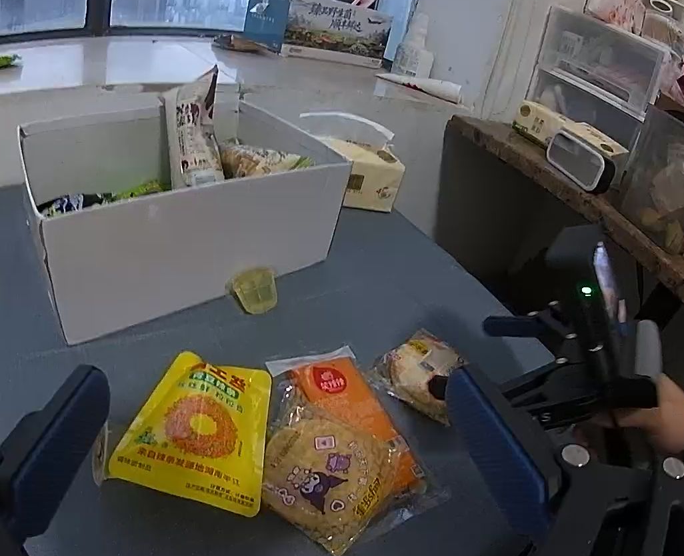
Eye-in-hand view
Q: How far back from the lens is the point at (595, 247)? I need it in cm. A rough figure will do. Format: JSON
A: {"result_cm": 22}
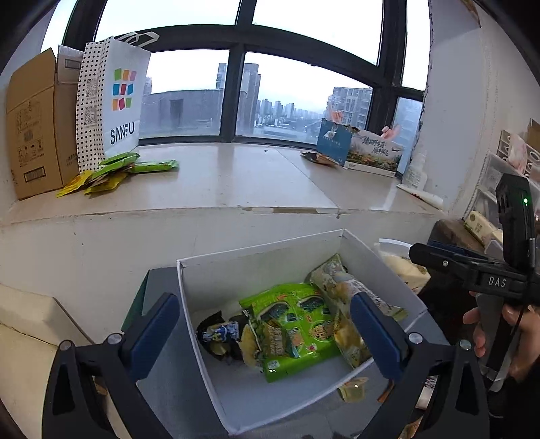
Q: How far back from the lens is the point at (356, 249)? I need it in cm. A rough figure will do. Format: JSON
A: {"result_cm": 34}
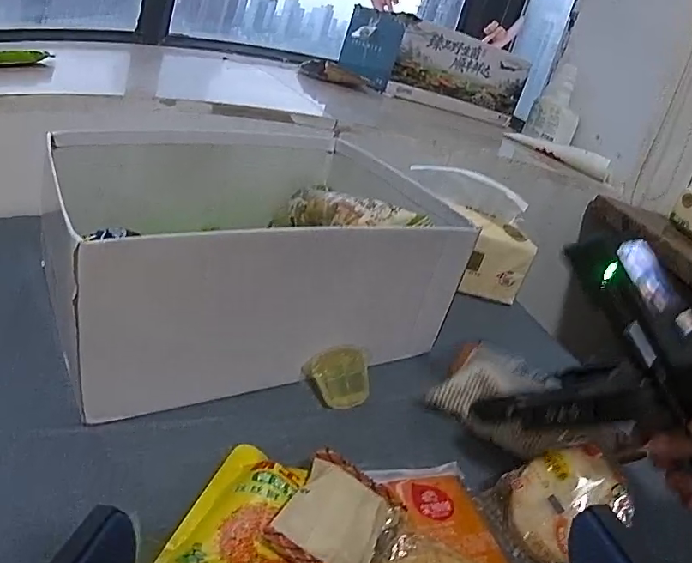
Q: How far back from the lens is the point at (634, 247)? I need it in cm. A rough figure will do. Format: JSON
A: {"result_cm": 27}
